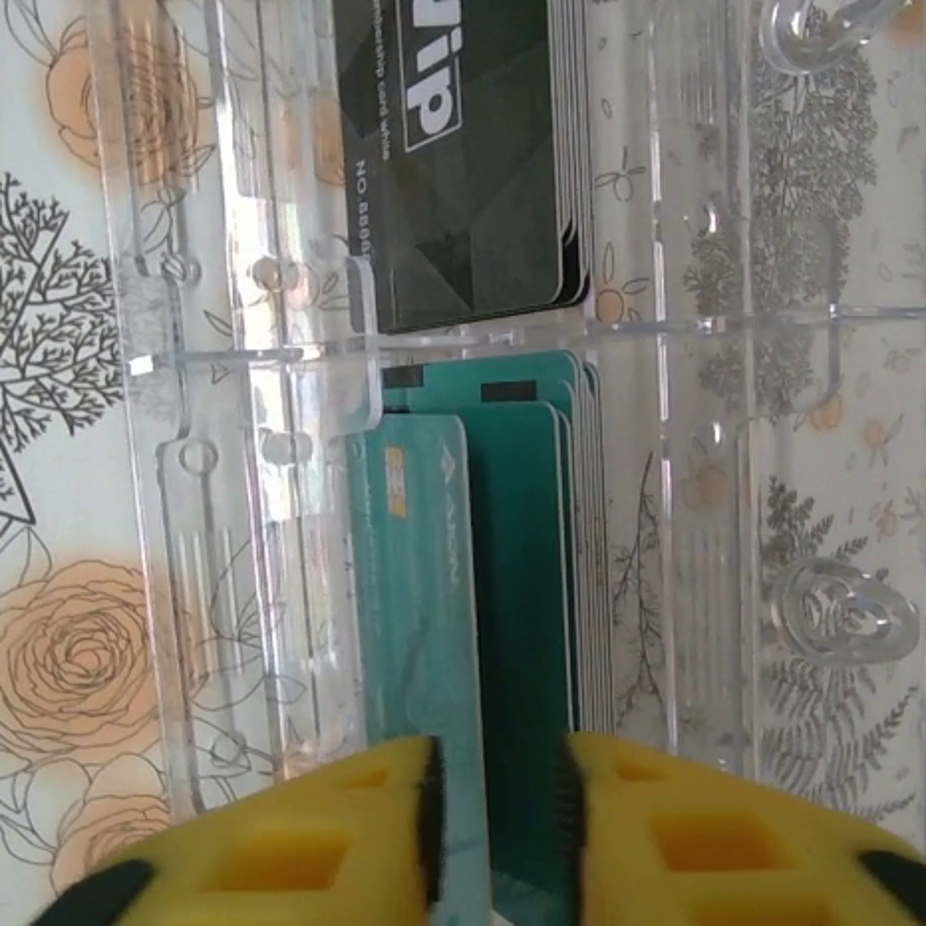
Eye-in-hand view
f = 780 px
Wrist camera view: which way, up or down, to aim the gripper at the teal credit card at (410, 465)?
Up

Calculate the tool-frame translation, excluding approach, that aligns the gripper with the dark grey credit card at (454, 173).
Left 0.7 cm, up 6.3 cm

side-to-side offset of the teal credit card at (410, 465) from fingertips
Left 1.3 cm

